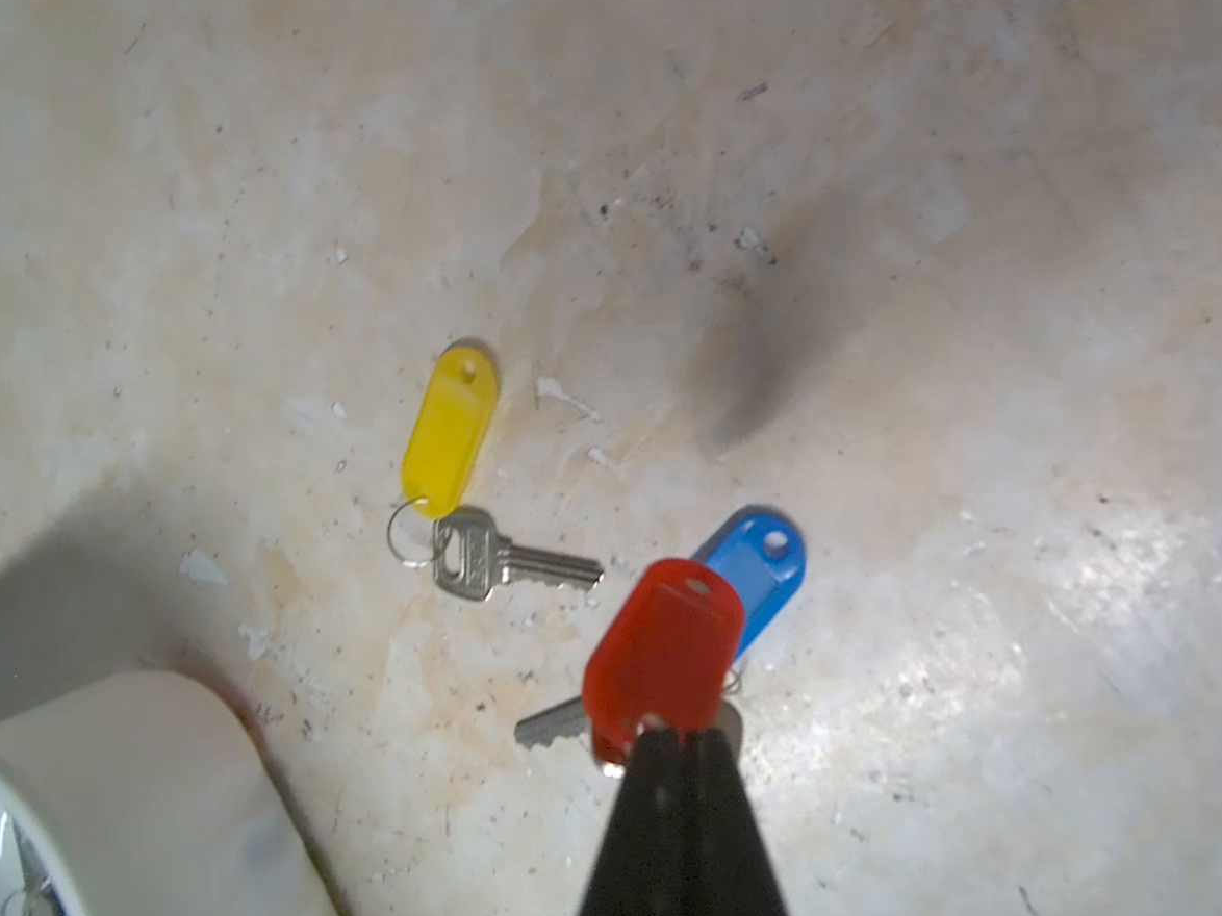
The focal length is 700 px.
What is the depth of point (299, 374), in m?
0.216
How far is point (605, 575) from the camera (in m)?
0.194
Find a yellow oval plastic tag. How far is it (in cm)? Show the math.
Pixel: (459, 400)
Edge pixels: (422, 513), (478, 347)
Span in the image = √((478 − 422)² + (513 − 347)²) = 175 px
Physical span ≈ 4.9 cm
Distance = focal length × physical span ÷ span in the image = 700 × 4.9 ÷ 175 = 19.6 cm
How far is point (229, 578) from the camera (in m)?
0.232
